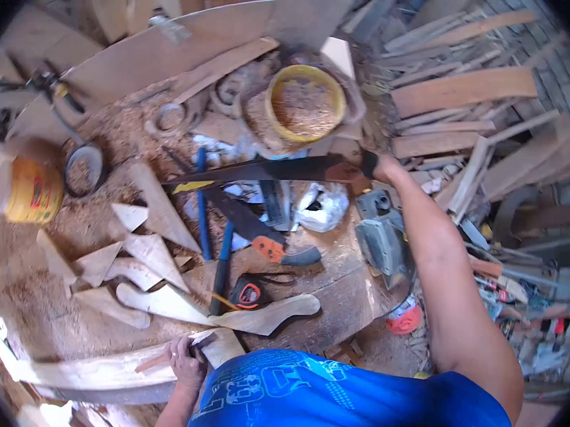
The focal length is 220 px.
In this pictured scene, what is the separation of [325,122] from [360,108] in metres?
0.091

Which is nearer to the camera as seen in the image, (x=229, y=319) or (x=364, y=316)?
(x=229, y=319)

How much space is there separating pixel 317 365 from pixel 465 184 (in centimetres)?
157.5

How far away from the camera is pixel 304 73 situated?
0.407m

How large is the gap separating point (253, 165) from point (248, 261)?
0.214m

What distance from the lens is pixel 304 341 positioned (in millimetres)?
506

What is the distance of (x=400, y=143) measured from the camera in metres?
1.332

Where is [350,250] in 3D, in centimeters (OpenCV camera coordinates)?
(17.2, 9.7, 55.1)

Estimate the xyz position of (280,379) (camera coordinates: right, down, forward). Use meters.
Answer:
(-0.006, 0.239, 0.249)

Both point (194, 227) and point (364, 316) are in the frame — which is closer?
point (194, 227)

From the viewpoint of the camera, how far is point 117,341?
39.2cm

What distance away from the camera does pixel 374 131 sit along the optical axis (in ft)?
4.687

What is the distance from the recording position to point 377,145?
4.613ft

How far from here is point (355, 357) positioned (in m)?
1.167

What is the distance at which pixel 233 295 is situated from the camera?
44.2 cm

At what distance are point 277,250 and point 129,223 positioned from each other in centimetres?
36.0

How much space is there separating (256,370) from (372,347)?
4.929 feet

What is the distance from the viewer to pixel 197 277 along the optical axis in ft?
1.522

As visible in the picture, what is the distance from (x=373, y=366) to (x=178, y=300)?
5.881ft

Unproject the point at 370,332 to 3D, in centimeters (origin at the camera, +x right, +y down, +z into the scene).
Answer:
(61.3, 84.6, 131.0)
